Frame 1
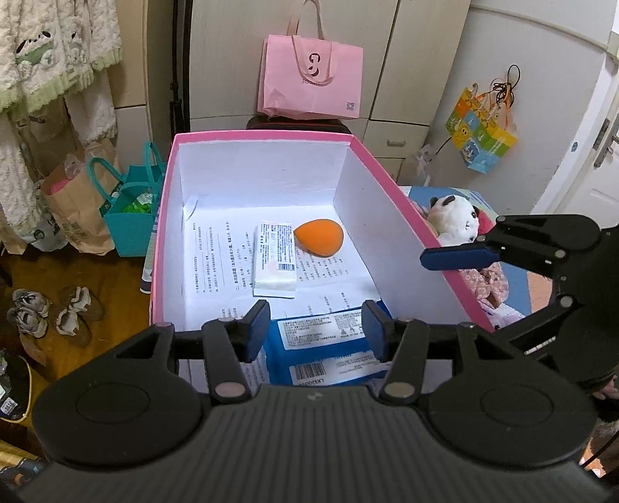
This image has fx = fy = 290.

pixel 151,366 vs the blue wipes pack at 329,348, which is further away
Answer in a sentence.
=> From the camera's viewpoint, the farther of pixel 151,366 and the blue wipes pack at 329,348 is the blue wipes pack at 329,348.
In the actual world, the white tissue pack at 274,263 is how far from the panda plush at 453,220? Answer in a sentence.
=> In the real scene, the white tissue pack at 274,263 and the panda plush at 453,220 are separated by 234 mm, point to point.
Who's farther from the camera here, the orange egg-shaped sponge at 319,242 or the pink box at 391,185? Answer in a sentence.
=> Between the orange egg-shaped sponge at 319,242 and the pink box at 391,185, the more distant from the lens is the orange egg-shaped sponge.
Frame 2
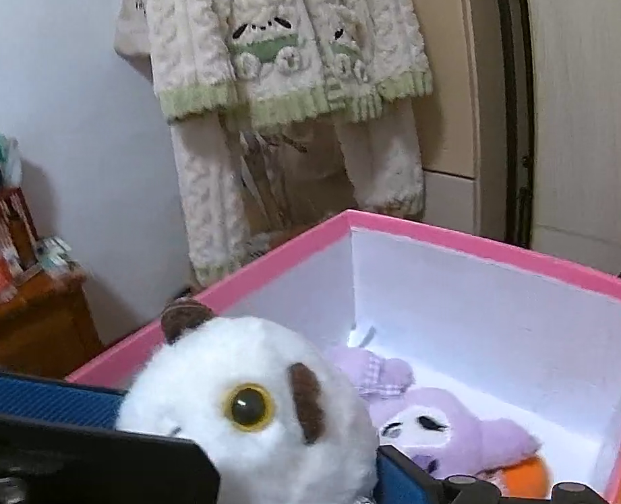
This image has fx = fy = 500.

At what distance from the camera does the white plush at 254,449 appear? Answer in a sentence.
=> The distance from the camera to the white plush at 254,449 is 104 mm.
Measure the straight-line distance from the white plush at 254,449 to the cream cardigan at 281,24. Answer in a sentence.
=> The actual distance between the white plush at 254,449 and the cream cardigan at 281,24 is close to 842 mm.
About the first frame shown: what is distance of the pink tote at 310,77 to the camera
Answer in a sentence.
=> Along the camera's viewing axis, the pink tote at 310,77 is 799 mm out.
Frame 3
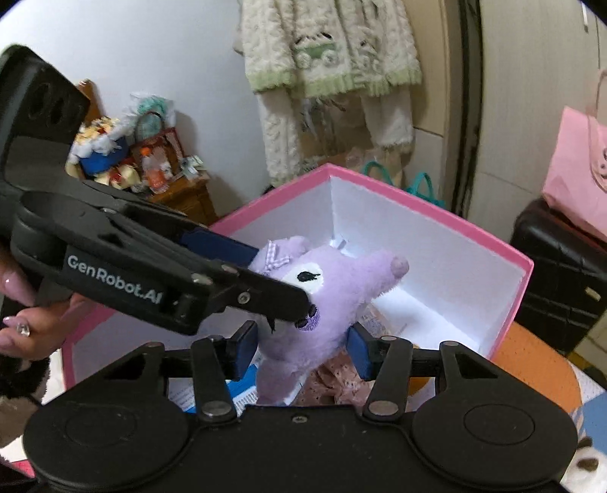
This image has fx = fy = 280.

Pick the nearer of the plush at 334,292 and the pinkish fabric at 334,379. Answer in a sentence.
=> Between the plush at 334,292 and the pinkish fabric at 334,379, the one closer to the camera is the plush.
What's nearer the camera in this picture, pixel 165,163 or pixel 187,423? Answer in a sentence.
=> Of the two, pixel 165,163 and pixel 187,423, the one nearest the camera is pixel 187,423.
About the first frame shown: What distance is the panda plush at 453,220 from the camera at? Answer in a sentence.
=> The depth at the panda plush at 453,220 is 345 mm.
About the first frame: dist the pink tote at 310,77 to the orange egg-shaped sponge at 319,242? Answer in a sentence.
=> The 3D distance between the pink tote at 310,77 and the orange egg-shaped sponge at 319,242 comes to 699 mm.
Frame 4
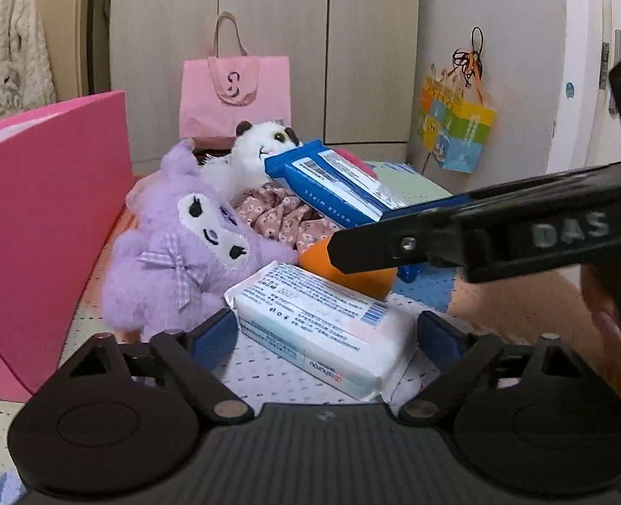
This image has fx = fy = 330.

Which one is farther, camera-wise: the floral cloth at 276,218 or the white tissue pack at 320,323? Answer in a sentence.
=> Given the floral cloth at 276,218 and the white tissue pack at 320,323, the farther one from the lens is the floral cloth.
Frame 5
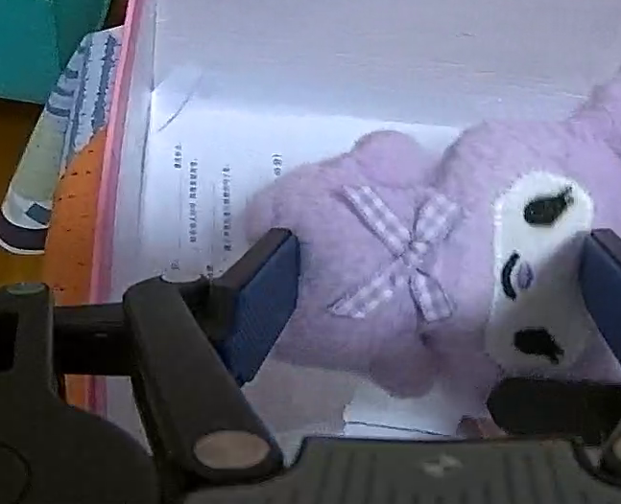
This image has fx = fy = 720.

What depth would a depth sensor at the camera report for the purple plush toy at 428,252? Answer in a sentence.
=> As far as I can tell, the purple plush toy at 428,252 is 152 mm from the camera.
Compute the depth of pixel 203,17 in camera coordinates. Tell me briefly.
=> The range from the camera to pixel 203,17 is 253 mm.
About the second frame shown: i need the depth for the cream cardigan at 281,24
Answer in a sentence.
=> The distance between the lens and the cream cardigan at 281,24 is 819 mm.
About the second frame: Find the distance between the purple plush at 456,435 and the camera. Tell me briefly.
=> The purple plush at 456,435 sits 209 mm from the camera.
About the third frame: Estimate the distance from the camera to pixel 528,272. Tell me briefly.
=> In camera coordinates, pixel 528,272 has a depth of 140 mm.
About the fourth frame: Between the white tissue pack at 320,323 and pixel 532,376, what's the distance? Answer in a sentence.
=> The distance of the white tissue pack at 320,323 from pixel 532,376 is about 94 mm.
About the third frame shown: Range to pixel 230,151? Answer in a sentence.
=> Relative to the camera, pixel 230,151 sits at a depth of 1317 mm.
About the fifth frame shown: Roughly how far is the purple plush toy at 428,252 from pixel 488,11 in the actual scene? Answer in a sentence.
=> Taking depth into account, the purple plush toy at 428,252 and pixel 488,11 are 143 mm apart.
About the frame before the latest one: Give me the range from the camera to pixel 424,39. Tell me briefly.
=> Along the camera's viewing axis, pixel 424,39 is 954 mm out.
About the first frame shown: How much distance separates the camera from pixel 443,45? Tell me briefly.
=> Along the camera's viewing axis, pixel 443,45 is 908 mm out.
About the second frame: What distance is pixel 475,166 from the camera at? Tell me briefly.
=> The depth of pixel 475,166 is 1114 mm.
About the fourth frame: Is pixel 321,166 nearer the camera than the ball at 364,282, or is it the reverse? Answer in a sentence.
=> In the comparison between pixel 321,166 and the ball at 364,282, the closer to the camera is the ball at 364,282.
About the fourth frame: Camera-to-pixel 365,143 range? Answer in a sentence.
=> From where the picture was taken, pixel 365,143 is about 1136 mm away.
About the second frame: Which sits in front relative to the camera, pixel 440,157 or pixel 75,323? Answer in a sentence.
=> Between pixel 75,323 and pixel 440,157, the nearer to the camera turns out to be pixel 75,323.
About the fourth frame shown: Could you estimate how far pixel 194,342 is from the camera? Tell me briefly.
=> Along the camera's viewing axis, pixel 194,342 is 109 mm out.
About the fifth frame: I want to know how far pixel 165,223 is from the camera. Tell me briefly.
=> The distance between the lens and pixel 165,223 is 269 mm.
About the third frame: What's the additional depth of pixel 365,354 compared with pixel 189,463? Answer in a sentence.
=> The front-to-back separation from pixel 189,463 back to pixel 365,354 is 65 mm.
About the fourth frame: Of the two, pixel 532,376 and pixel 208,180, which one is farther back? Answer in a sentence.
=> From the camera's viewpoint, the farther of pixel 532,376 and pixel 208,180 is pixel 208,180.
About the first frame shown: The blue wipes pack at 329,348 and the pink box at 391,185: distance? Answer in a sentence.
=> Taking depth into account, the blue wipes pack at 329,348 and the pink box at 391,185 are 161 mm apart.
